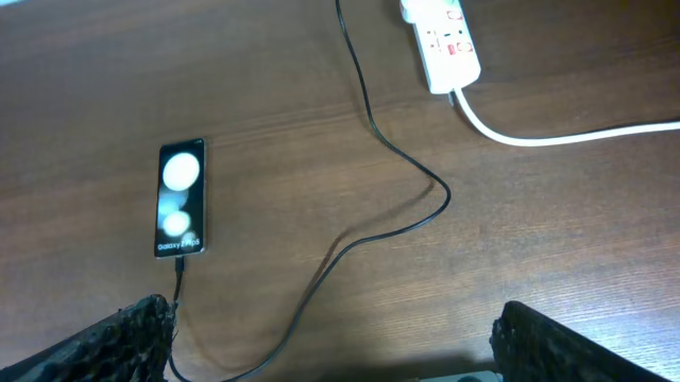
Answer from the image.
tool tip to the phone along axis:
338 mm
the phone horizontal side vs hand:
Left
